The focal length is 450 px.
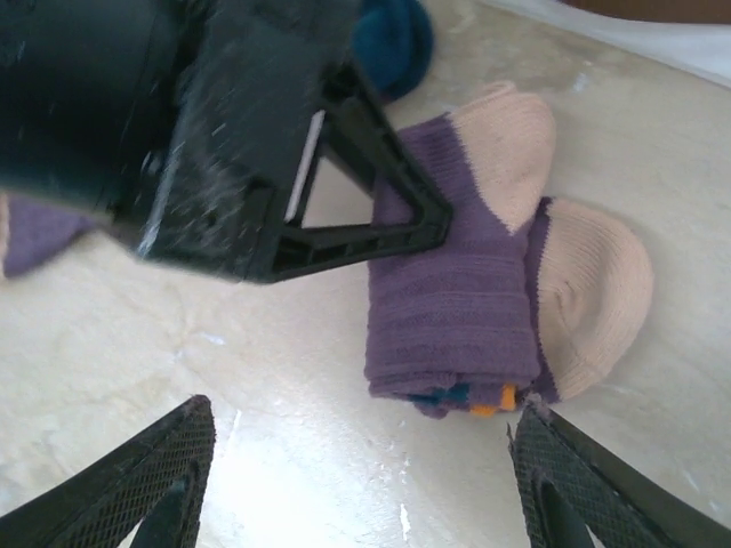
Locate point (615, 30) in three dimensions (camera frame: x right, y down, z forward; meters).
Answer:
(0.118, -0.113, 0.209)

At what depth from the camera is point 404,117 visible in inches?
8.90

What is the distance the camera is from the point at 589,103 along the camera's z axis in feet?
0.659

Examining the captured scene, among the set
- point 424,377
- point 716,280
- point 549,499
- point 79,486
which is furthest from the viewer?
point 716,280

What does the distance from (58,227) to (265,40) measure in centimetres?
24.2

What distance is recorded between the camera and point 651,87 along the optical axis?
0.196 meters

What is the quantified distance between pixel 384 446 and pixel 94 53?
157 millimetres

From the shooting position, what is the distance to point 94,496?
0.200 ft

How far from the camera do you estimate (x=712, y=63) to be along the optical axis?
0.189m

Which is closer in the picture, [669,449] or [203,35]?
[203,35]

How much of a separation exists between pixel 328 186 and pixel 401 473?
0.135m

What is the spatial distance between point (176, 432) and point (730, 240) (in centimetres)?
19.7

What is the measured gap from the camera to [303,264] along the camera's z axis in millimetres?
114

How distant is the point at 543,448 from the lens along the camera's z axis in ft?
0.277

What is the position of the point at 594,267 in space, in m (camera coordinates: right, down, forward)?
(0.085, -0.001, 0.165)

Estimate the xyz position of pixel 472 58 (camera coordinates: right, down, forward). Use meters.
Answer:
(0.055, -0.108, 0.226)

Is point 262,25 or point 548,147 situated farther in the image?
point 548,147

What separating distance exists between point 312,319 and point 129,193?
0.129 meters

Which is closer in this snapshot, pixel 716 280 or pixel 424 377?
pixel 424 377

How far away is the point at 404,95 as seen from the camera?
229 millimetres

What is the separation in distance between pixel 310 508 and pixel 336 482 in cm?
1.5

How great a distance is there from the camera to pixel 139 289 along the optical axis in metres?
0.237

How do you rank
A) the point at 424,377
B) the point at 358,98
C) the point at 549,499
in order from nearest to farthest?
the point at 549,499 < the point at 358,98 < the point at 424,377
